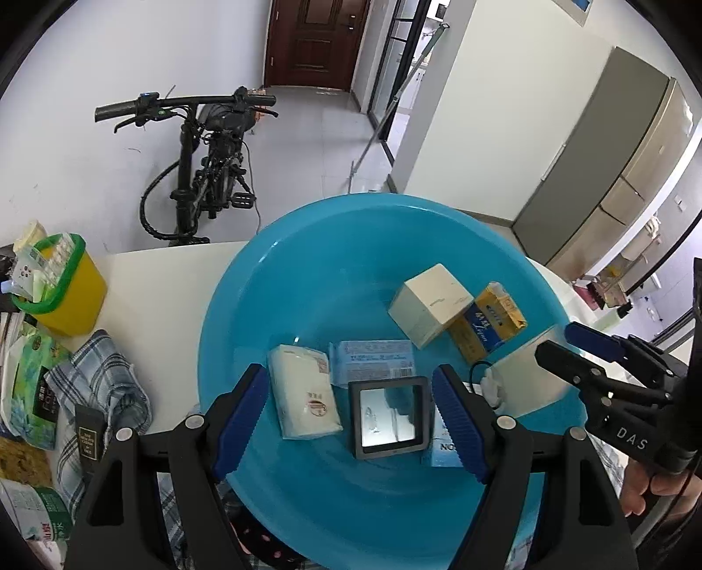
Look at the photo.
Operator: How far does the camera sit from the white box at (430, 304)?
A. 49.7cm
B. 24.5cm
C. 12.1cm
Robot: B.
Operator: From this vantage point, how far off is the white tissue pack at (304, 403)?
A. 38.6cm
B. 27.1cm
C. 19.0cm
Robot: C.
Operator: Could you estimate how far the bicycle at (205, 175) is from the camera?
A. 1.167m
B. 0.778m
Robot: B.
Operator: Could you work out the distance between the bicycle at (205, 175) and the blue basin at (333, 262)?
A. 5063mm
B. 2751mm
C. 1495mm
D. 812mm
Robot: D.
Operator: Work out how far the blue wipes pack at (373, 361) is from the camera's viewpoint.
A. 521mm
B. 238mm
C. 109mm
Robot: B.
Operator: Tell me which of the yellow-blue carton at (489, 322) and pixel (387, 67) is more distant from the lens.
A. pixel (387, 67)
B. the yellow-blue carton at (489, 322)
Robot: A.
